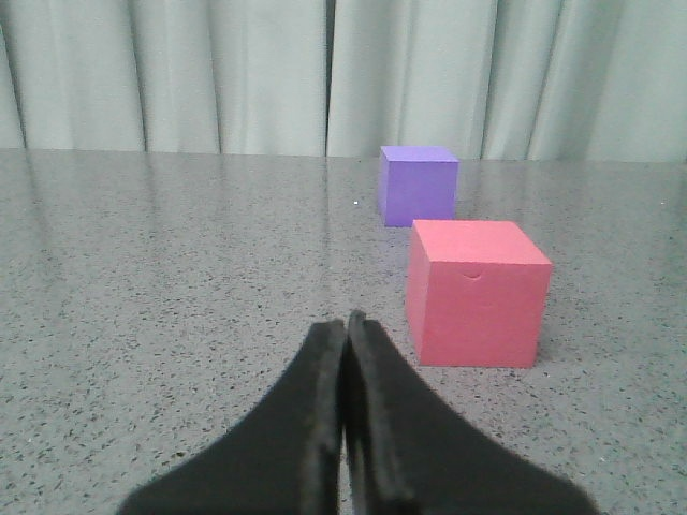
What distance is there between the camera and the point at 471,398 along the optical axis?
249 mm

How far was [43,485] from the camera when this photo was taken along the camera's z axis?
19.6 cm

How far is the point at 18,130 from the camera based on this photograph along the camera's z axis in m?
0.691

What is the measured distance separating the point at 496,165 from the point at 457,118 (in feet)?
0.262

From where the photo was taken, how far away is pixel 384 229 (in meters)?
0.457

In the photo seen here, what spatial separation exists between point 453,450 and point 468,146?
670 mm

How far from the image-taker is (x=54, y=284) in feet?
1.137

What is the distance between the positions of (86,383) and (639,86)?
0.732 meters

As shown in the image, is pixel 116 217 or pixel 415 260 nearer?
pixel 415 260

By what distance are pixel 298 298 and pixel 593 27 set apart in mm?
561

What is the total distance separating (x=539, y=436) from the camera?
8.96 inches

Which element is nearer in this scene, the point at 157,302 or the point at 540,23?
the point at 157,302

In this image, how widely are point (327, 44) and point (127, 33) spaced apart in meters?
0.247

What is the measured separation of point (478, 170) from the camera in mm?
666

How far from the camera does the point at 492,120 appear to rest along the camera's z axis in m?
0.710

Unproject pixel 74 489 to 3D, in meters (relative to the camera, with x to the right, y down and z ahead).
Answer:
(-0.099, 0.094, 0.195)

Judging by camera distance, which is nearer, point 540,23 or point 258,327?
point 258,327

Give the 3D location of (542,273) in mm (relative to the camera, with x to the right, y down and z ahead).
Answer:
(95, 19, 253)

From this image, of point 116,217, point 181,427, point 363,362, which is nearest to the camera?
point 363,362

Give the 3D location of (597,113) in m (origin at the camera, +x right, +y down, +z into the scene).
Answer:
(0.342, -0.163, 0.717)

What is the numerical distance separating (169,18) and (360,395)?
653mm

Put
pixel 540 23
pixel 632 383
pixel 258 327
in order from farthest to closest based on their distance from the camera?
pixel 540 23 > pixel 258 327 > pixel 632 383

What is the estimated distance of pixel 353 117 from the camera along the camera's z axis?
2.302 feet
